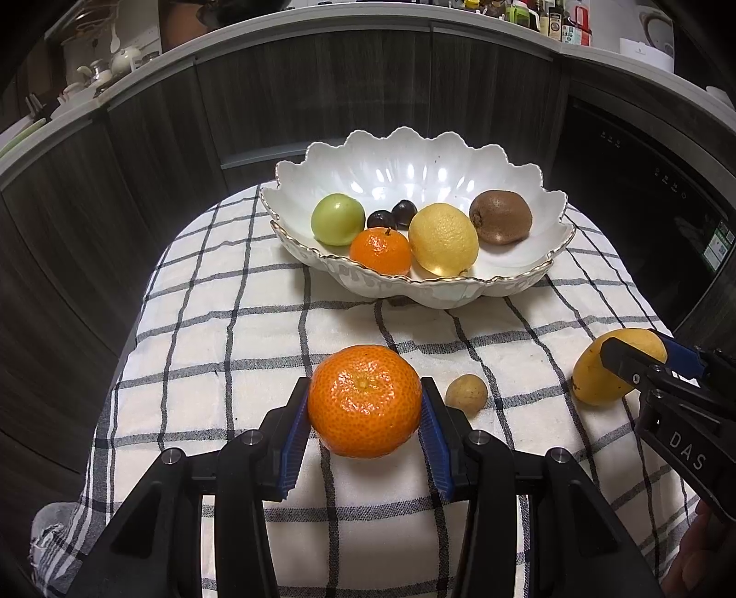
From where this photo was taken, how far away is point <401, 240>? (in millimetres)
The depth is 206 mm.

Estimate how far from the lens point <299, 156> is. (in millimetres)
Maybe 673 mm.

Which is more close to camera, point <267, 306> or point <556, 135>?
I'd say point <267, 306>.

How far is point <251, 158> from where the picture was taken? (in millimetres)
Maybe 663 mm.

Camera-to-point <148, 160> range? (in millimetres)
The camera is 585 mm from point <148, 160>.

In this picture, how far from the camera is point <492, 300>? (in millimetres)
221 mm, roughly.

